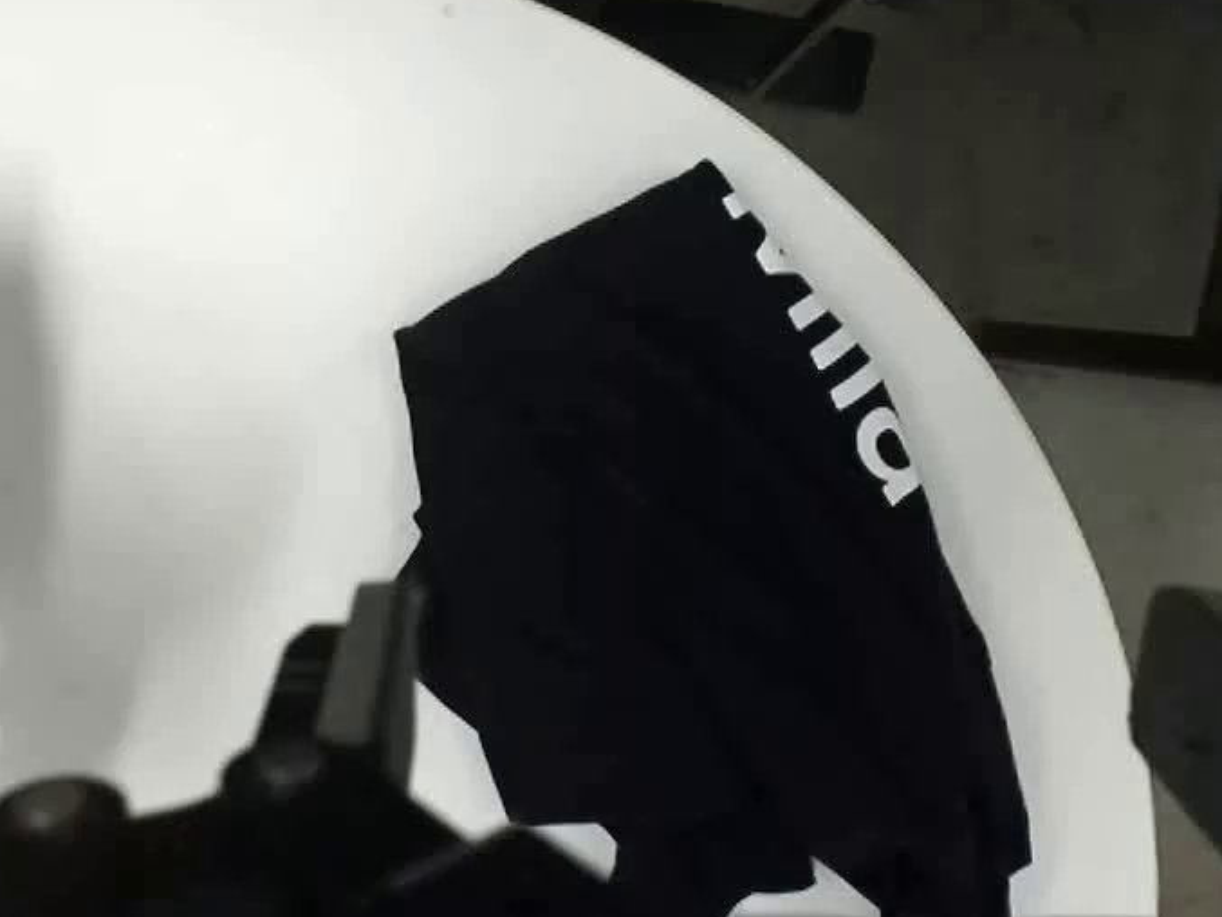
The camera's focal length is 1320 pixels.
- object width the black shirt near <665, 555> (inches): 9.2
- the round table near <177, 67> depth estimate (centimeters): 56.1
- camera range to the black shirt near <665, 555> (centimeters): 58.1
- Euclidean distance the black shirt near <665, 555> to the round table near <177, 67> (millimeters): 295
